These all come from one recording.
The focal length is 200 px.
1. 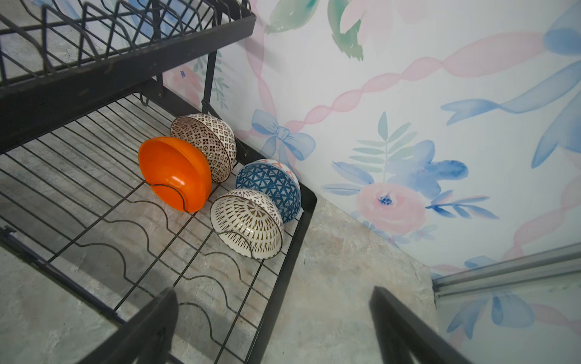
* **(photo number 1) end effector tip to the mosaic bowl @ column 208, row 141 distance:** 0.25 meters
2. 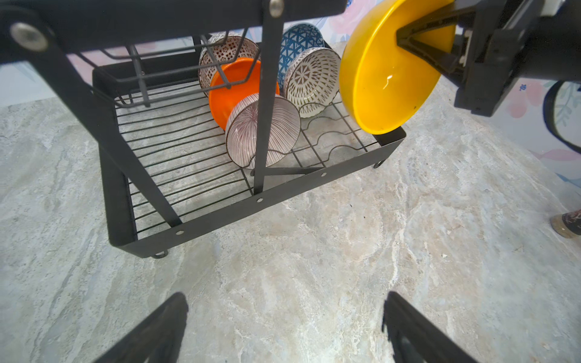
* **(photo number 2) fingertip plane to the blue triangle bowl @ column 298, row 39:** 0.36 meters
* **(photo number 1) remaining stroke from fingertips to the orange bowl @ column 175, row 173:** 0.23 meters
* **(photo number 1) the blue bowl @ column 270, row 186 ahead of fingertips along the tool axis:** 0.21 meters
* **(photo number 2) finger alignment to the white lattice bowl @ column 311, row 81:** right 0.06 meters and up 0.08 meters
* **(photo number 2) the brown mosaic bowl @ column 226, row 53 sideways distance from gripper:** left 0.08 meters
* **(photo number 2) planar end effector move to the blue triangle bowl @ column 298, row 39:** right 0.03 meters and up 0.14 meters
